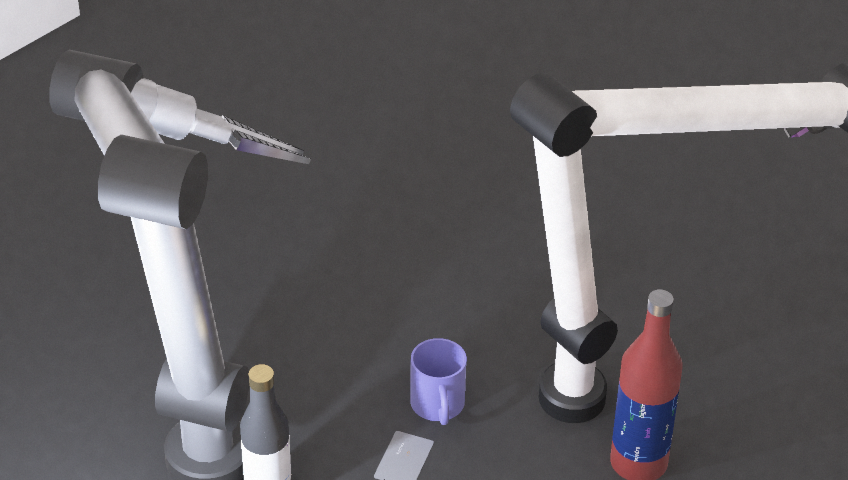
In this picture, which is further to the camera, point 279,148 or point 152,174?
point 279,148

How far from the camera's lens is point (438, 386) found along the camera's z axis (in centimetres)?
260.7

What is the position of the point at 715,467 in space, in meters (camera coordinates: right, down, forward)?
(0.382, 0.298, 2.602)

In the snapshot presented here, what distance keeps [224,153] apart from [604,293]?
0.636 meters

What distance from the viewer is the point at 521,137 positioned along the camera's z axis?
121.26 inches

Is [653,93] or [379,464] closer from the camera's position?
[653,93]

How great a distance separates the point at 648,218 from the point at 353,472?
65.1 cm

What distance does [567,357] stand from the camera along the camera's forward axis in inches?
102.17

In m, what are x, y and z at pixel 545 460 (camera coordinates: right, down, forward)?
(0.159, 0.289, 2.607)

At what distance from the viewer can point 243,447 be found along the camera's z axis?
247.1 centimetres

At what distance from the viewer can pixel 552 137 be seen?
2.242 m

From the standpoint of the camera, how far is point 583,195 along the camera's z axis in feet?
7.790

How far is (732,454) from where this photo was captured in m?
2.619

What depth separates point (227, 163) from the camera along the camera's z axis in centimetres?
302.7

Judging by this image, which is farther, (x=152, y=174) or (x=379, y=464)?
(x=379, y=464)

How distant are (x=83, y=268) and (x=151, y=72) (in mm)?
454

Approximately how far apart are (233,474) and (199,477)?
0.044 meters
